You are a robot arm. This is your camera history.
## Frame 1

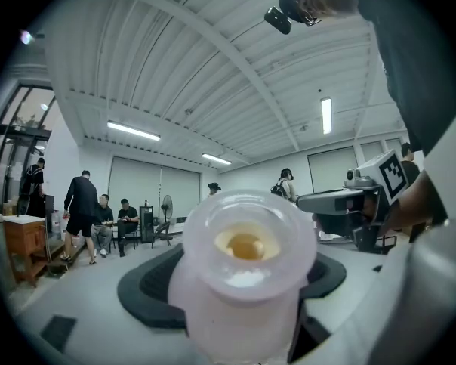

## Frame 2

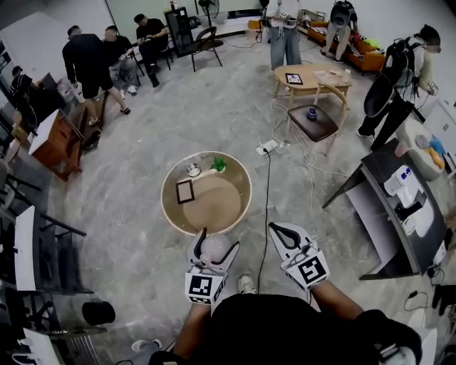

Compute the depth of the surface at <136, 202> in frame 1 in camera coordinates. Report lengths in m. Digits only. 3.09
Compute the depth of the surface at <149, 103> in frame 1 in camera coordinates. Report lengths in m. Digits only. 1.63
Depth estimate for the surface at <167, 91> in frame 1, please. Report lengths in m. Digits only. 1.48
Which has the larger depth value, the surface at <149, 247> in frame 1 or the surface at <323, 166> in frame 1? surface at <323, 166> in frame 1
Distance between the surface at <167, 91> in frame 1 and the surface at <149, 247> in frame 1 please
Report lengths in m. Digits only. 3.34
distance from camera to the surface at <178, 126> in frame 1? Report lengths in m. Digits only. 2.36
